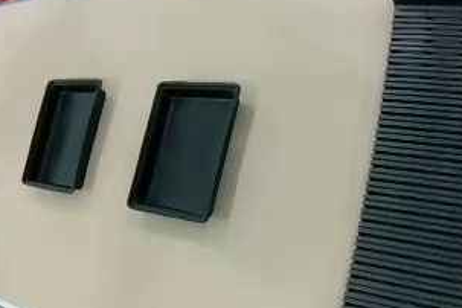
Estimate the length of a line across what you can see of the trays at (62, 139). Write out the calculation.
Real size ≈ 19.0 cm
Endpoints: (50, 189), (78, 80)
Size in the image = √((78 − 50)² + (189 − 80)²) = 113 px
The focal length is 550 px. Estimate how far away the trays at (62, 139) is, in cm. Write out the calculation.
Distance = focal length × real size / size in the image = 550 × 19.0 / 113 = 92.5 cm
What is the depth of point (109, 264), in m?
0.804
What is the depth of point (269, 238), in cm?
67.5
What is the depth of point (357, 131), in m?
0.638
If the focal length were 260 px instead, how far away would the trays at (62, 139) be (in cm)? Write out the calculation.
Distance = focal length × real size / size in the image = 260 × 19.0 / 113 = 43.7 cm
